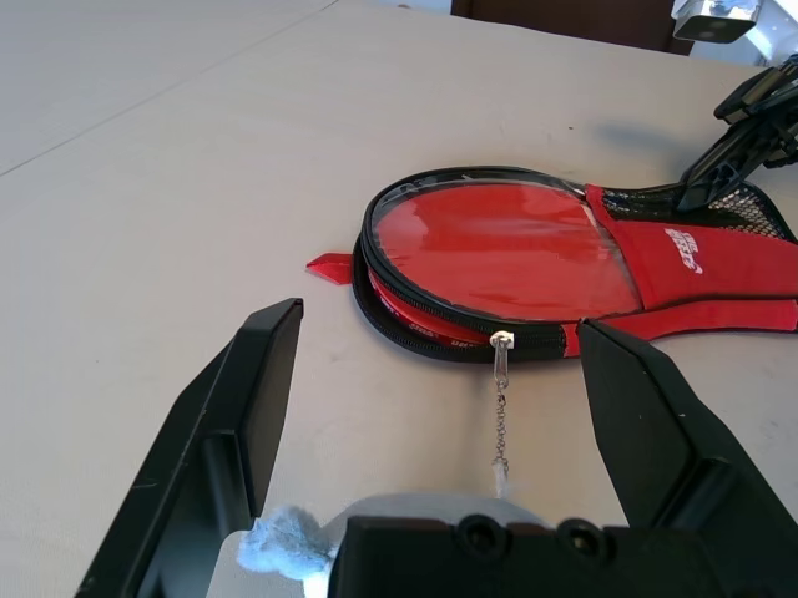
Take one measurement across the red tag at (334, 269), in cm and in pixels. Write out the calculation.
True span ≈ 2.5 cm
Endpoints: (307, 269), (350, 269)
Span in pixels = 350 - 307 = 43 px
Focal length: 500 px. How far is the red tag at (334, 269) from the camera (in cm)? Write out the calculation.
Distance = focal length × true span / span in pixels = 500 × 2.5 / 43 = 29.1 cm
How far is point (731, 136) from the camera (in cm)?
31.7
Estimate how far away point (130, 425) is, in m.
0.215
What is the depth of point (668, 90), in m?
0.476
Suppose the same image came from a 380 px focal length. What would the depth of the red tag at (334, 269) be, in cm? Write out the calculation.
Distance = focal length × true span / span in pixels = 380 × 2.5 / 43 = 22.1 cm
